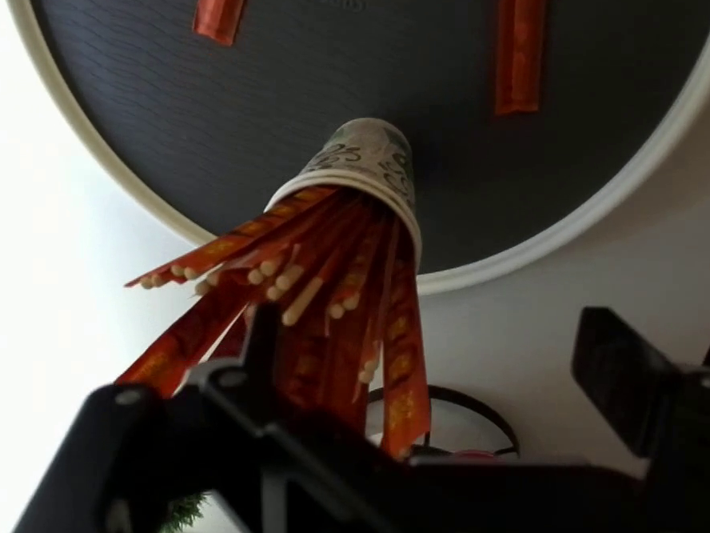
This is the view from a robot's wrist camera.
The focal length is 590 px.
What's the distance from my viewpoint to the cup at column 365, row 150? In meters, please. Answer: 0.341
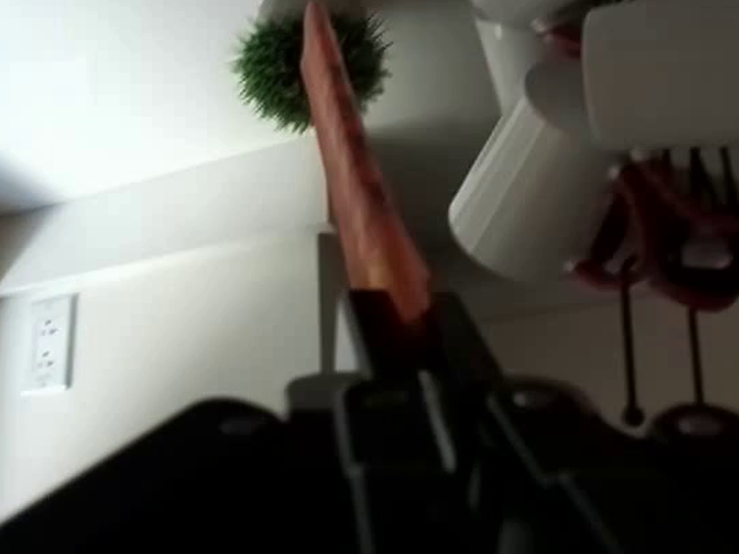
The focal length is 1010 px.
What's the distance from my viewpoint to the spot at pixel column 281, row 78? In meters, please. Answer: 0.759
